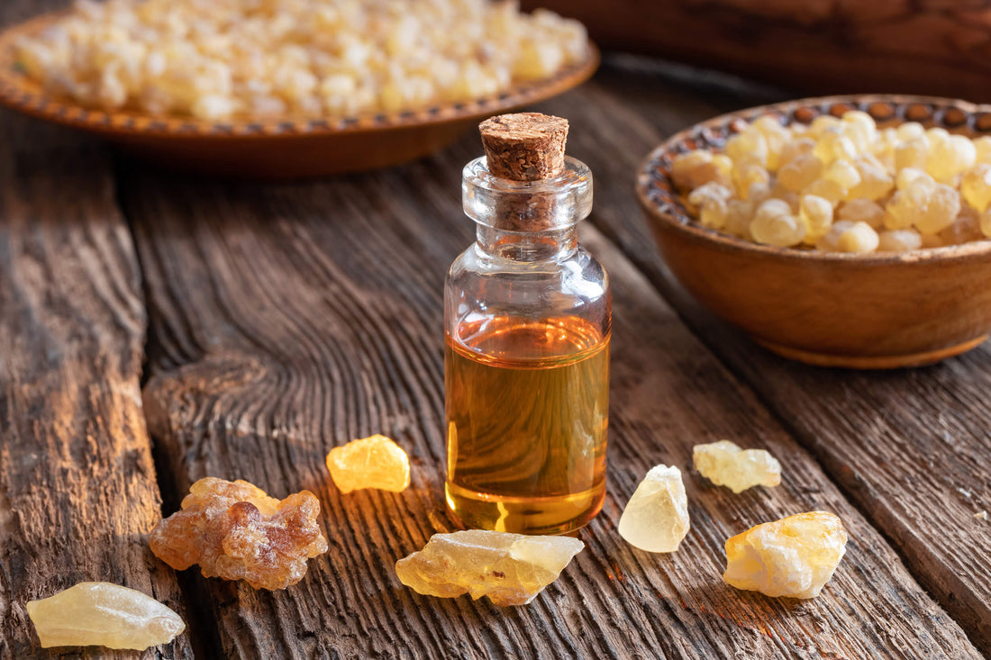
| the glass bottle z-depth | 20.2 cm. |
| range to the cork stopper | 19.2 cm. |
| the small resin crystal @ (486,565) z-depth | 19.8 cm. |
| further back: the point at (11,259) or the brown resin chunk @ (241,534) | The point at (11,259). |
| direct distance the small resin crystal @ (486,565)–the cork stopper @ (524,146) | 5.5 cm. |
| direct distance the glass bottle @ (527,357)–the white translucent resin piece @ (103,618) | 6.4 cm. |
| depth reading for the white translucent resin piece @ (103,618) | 19.2 cm. |
